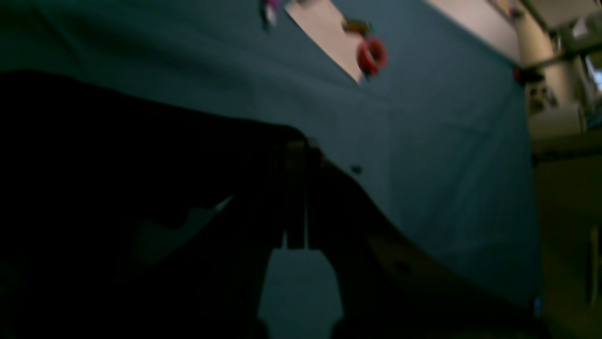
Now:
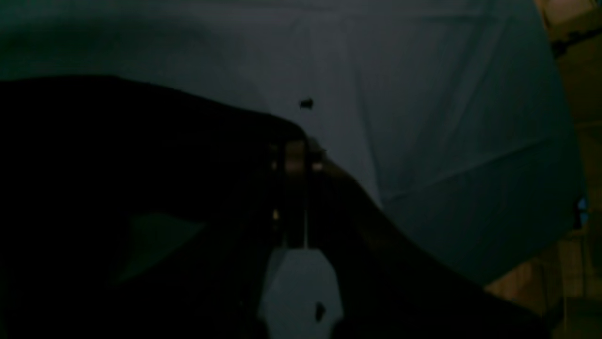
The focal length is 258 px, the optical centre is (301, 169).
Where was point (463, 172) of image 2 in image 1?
[452, 254]
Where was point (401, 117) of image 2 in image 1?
[418, 197]
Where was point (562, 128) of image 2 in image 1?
[527, 236]
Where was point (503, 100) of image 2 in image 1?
[490, 202]
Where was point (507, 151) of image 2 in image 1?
[486, 245]
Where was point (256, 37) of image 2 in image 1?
[333, 108]
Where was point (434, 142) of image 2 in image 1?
[437, 224]
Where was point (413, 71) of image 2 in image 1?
[432, 162]
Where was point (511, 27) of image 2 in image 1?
[504, 145]
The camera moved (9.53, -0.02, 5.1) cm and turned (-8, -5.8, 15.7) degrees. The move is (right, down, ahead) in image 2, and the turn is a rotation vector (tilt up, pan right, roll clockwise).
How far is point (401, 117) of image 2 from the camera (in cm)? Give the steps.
Same point in image 1: (418, 197)
Lens distortion: small
Without the rotation = (418, 197) rotated by (8, 5.8, -15.7) degrees = (450, 124)
Parallax in x = 450 - 401 = 49 px
Pixels from centre = 450 - 301 = 149 px
Depth = (focal length * move right - pixels from centre * move ahead) / parallax = (258 * 9.53 - 149 * 5.1) / 49 = (2458.74 - 759.9) / 49 = 1698.84 / 49 = 34.7 cm
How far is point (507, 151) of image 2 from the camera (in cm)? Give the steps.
Same point in image 1: (486, 245)
Lens distortion: small
Without the rotation = (486, 245) rotated by (8, 5.8, -15.7) degrees = (535, 153)
Parallax in x = 535 - 507 = 28 px
Pixels from centre = 535 - 301 = 234 px
Depth = (focal length * move right - pixels from centre * move ahead) / parallax = (258 * 9.53 - 234 * 5.1) / 28 = (2458.74 - 1193.4) / 28 = 1265.34 / 28 = 45.2 cm
